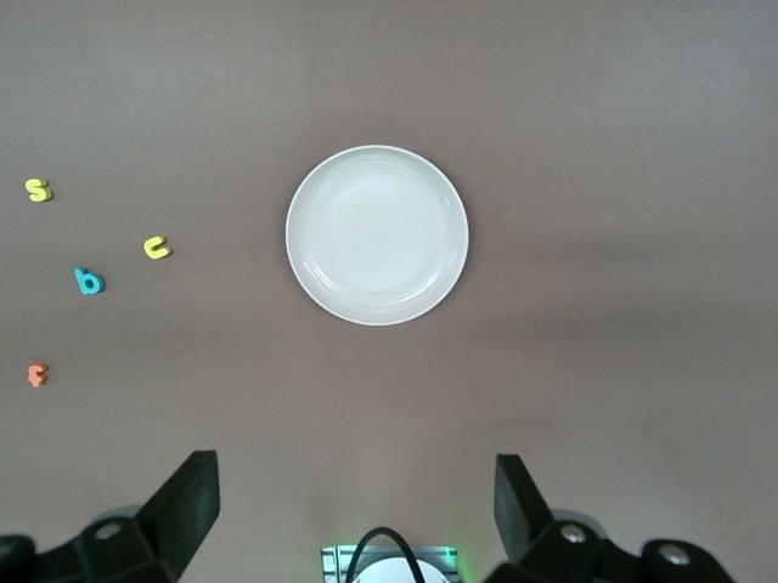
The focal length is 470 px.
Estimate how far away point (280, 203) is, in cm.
52.5
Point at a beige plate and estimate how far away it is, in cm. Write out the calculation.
Position in the image: (378, 235)
Edge pixels: (285, 235), (468, 235)
Size in the image = 468 - 285 = 183 px
Actual size ~ 20.0 cm
Distance from the camera = focal length * actual size / size in the image = 470 * 20.0 / 183 = 51.4 cm
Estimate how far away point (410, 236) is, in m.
0.529
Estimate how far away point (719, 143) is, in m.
0.494
